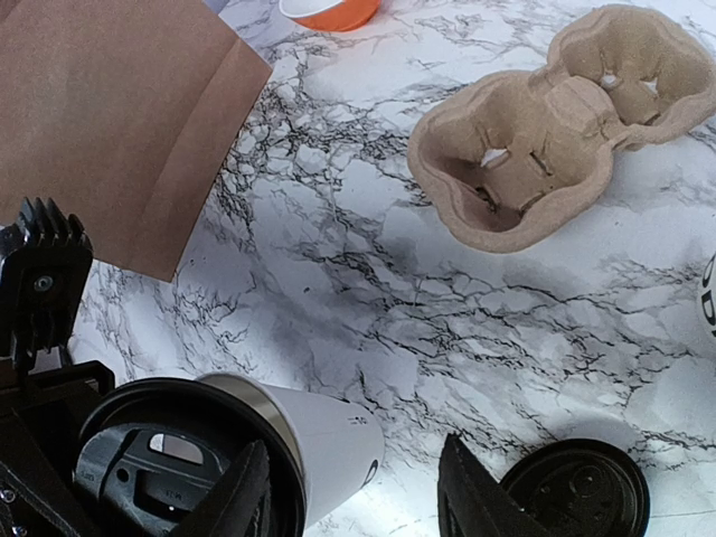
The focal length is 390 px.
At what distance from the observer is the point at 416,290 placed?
24.5cm

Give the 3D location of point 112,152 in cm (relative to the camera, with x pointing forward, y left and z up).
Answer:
(27.5, 20.0, 9.5)

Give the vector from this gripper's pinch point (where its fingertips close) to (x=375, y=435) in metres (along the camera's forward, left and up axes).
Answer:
(0.123, -0.015, -0.050)

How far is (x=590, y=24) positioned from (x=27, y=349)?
13.47 inches

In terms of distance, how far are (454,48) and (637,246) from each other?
21.6cm

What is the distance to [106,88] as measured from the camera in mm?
250

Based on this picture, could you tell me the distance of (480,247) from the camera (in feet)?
0.615

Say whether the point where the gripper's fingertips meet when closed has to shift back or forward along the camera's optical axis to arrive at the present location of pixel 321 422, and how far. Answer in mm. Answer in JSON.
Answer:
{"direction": "forward", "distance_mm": 71}

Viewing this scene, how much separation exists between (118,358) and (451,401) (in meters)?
0.371

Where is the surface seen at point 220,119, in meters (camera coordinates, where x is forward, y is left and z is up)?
(0.360, 0.130, 0.149)

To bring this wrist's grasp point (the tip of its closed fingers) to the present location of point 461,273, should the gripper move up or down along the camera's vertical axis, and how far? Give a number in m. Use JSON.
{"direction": "up", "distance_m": 0.047}

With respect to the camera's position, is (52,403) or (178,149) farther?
(178,149)

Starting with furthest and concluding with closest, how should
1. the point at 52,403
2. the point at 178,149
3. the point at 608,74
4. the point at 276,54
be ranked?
1. the point at 276,54
2. the point at 178,149
3. the point at 608,74
4. the point at 52,403

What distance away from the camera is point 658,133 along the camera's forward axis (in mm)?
151

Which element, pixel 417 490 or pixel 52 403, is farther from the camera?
pixel 417 490

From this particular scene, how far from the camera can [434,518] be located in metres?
0.196

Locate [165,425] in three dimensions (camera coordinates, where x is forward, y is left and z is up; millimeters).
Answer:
(99, 54, -47)

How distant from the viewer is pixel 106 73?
9.61 inches

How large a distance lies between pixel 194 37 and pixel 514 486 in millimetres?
421

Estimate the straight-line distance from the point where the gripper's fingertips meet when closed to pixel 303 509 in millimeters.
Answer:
40

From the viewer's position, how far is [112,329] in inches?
15.92

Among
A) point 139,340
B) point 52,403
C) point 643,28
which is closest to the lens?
point 52,403

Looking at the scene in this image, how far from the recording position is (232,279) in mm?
325

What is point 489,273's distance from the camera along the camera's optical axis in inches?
8.89

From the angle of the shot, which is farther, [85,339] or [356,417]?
[85,339]

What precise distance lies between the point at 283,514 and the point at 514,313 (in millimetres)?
166

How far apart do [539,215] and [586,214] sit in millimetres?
59
